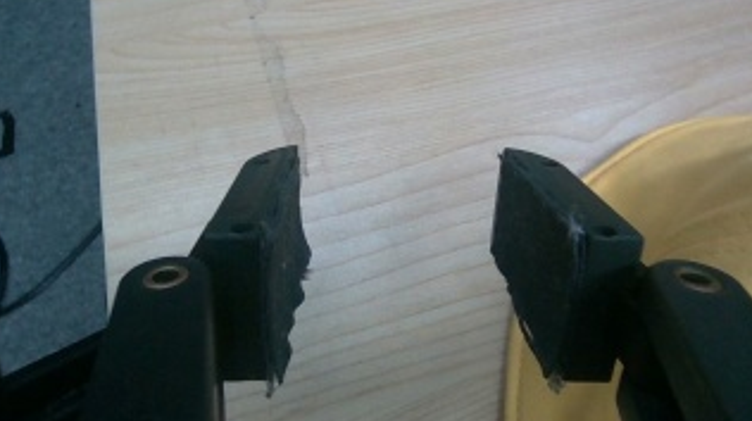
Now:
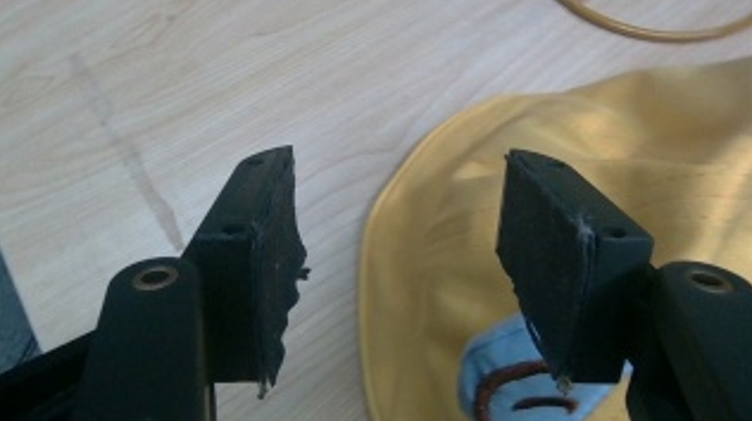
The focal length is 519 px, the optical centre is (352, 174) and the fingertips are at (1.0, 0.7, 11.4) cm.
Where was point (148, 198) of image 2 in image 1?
[280, 108]
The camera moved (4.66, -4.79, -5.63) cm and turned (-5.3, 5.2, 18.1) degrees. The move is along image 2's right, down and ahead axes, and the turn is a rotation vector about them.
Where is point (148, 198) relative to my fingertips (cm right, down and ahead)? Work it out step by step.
Match in image 1: (280, 108)
Lens distortion: small
Corrected for the turn = (280, 108) rotated by (5.3, -5.2, -18.1) degrees = (205, 92)
Disparity in y = 92 - 198 = -106 px
Pixels from centre = 92 - 174 = -82 px
Depth = (focal length * move down - pixels from centre * move ahead) / disparity = (519 * (-4.79) - (-82) * (-5.63)) / (-106) = (-2486.01 - 461.66) / (-106) = -2947.67 / (-106) = 27.8 cm
Right of the camera = (x - centre x) * depth / focal length = (148 - 352) * 27.8 / 519 = -10.9 cm
Down from the camera = (y - centre y) * depth / focal length = (198 - 174) * 27.8 / 519 = 1.3 cm
From the fingertips = (right, down, depth) - fingertips = (-10.9, 1.3, 27.8) - (1.0, 0.7, 11.4) = (-11.9, 0.6, 16.4) cm
If I closed now, would that point be between the fingertips? no
